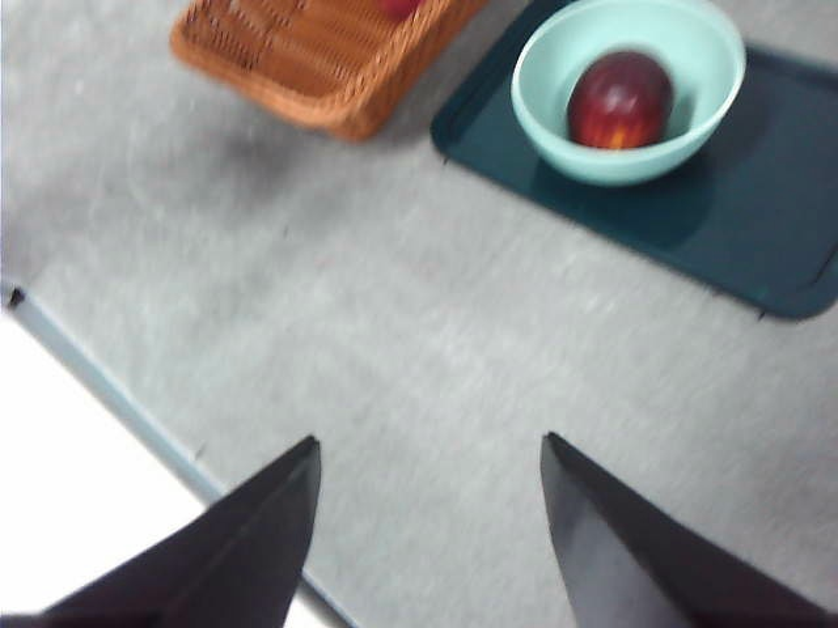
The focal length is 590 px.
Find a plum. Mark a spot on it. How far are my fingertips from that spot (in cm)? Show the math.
Where the fingertips would meet: pixel (434, 454), depth ≈ 12.3 cm
Plum: pixel (619, 98), depth ≈ 31.9 cm
Forward = object depth − fingertip depth = 31.9 − 12.3 = 19.6 cm
Right of the fingertips ≈ 10.1 cm
Down from the fingertips ≈ -14.5 cm
Straight-line distance = √(forward² + right² + down²) = √(19.6² + 10.1² + (-14.5)²) = 26.4 cm
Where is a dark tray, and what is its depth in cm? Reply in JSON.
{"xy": [760, 223], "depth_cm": 32.7}
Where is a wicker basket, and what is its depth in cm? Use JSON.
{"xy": [316, 58], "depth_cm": 47.1}
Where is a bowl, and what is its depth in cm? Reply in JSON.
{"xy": [627, 149], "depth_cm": 32.8}
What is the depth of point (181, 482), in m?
0.361
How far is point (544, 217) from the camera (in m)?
0.369
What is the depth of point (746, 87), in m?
0.365
